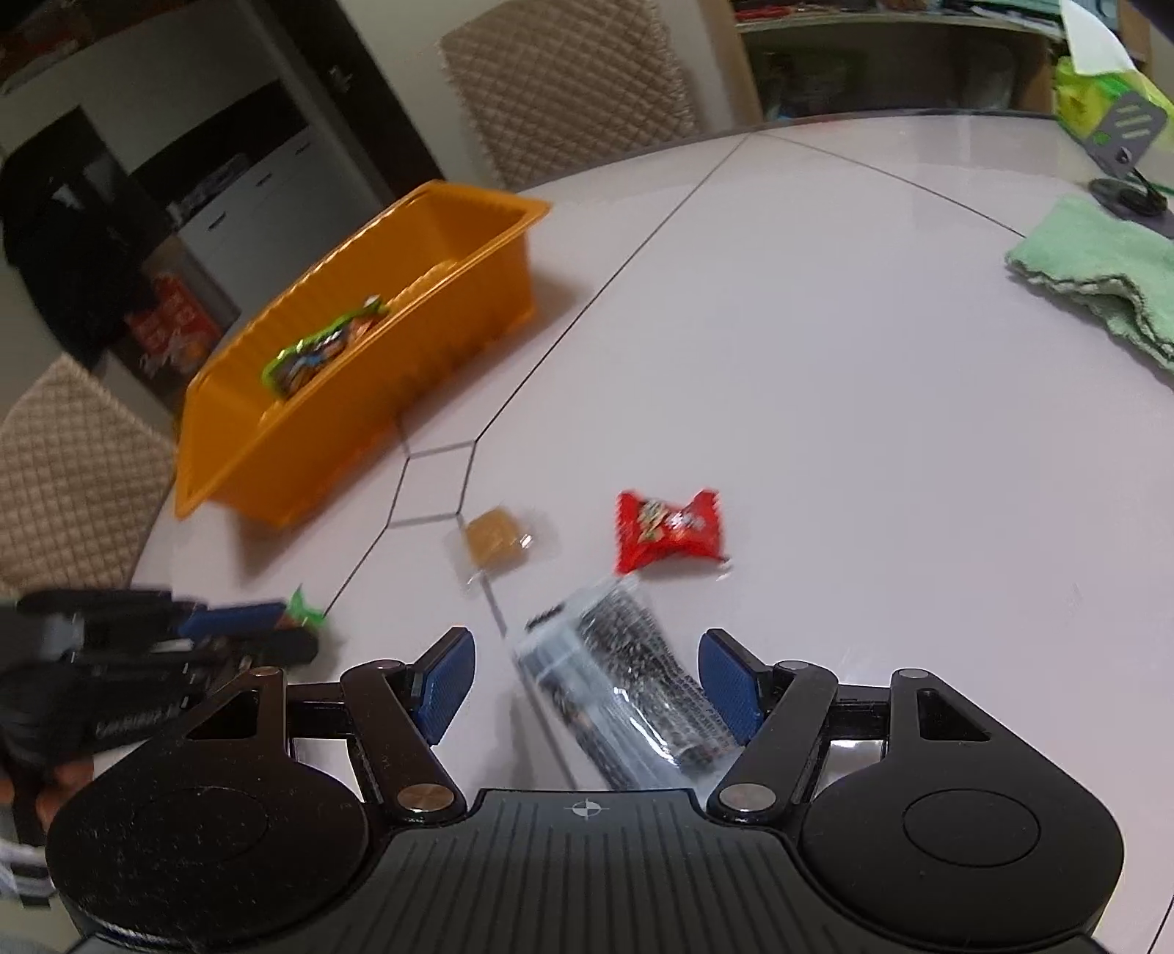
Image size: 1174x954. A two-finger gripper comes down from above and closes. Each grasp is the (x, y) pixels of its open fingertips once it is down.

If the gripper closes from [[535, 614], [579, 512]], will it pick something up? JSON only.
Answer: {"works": false, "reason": "misses"}

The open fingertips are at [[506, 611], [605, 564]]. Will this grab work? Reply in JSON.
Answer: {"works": false, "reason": "misses"}

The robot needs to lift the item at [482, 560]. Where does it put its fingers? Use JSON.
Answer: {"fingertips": [[459, 571], [546, 522]]}

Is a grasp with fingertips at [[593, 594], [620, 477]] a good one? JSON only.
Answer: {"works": false, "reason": "slips"}

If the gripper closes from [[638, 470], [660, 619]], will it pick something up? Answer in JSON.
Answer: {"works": true}

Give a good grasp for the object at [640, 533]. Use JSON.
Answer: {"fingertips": [[665, 616], [668, 471]]}

